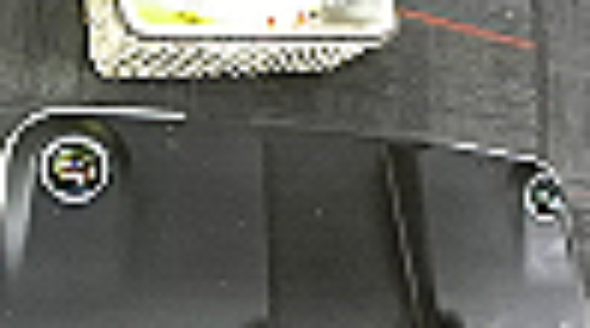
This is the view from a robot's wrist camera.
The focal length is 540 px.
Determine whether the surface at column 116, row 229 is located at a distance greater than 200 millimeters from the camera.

Yes.

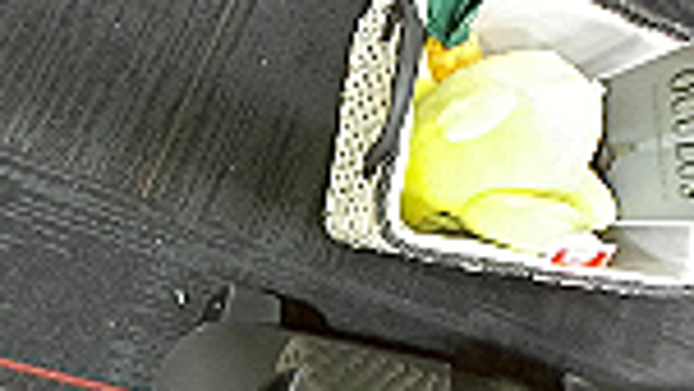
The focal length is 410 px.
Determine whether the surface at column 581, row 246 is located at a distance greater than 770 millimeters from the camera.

No.

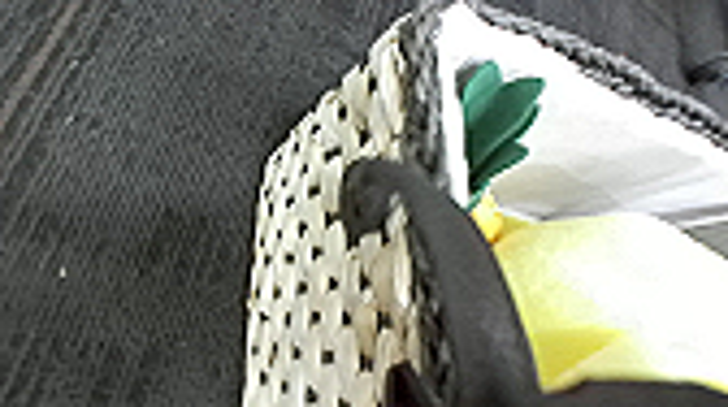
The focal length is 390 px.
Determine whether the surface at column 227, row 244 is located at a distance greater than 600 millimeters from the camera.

No.

